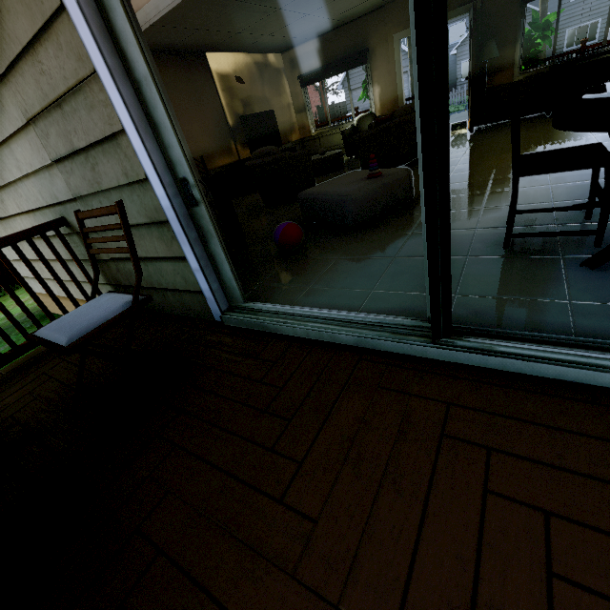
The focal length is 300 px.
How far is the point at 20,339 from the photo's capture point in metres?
3.92

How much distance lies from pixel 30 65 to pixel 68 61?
39 cm

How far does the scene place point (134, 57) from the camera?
4.75ft

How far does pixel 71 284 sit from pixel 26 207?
88cm

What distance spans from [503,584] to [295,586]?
514 mm

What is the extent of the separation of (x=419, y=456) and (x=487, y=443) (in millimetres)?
223

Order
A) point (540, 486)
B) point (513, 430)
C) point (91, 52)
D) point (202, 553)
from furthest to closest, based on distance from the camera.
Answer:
point (91, 52) > point (513, 430) > point (202, 553) > point (540, 486)

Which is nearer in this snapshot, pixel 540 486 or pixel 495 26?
pixel 540 486

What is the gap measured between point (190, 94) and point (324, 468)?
7412 mm

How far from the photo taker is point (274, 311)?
1958 millimetres

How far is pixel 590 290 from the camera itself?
4.94ft

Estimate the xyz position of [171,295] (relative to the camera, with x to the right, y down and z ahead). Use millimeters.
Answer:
(-1044, -71, 2377)

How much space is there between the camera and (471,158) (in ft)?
14.8

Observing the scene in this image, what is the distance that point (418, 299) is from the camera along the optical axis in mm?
1803

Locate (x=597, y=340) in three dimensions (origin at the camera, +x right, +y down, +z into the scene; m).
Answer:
(1.12, 0.14, 1.17)

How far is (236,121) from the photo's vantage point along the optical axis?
7227mm

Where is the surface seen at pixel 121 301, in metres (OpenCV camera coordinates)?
(-0.93, -0.02, 1.55)

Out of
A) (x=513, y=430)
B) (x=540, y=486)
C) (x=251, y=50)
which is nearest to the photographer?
(x=540, y=486)

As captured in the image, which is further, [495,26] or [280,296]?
[495,26]

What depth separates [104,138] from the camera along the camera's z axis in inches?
68.9

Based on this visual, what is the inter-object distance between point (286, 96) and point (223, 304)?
8.79 metres

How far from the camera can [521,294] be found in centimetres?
161

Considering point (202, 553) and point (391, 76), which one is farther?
point (391, 76)
